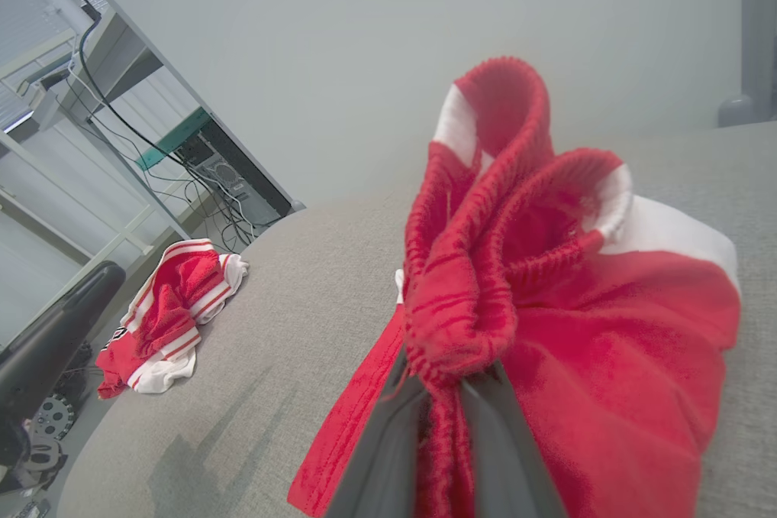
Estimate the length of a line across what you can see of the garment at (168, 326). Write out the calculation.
Actual span ≈ 17.4 cm
Edges: (131, 387), (215, 251)
Span in the image = √((215 − 131)² + (387 − 251)²) = 160 px
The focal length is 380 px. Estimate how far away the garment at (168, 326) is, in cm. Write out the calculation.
Depth = focal length × actual span ÷ span in the image = 380 × 17.4 ÷ 160 = 41.3 cm
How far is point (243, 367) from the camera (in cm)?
32.9
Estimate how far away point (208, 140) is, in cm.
147.7
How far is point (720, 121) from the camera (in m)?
0.485
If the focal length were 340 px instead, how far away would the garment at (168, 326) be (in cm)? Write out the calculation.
Depth = focal length × actual span ÷ span in the image = 340 × 17.4 ÷ 160 = 37.0 cm
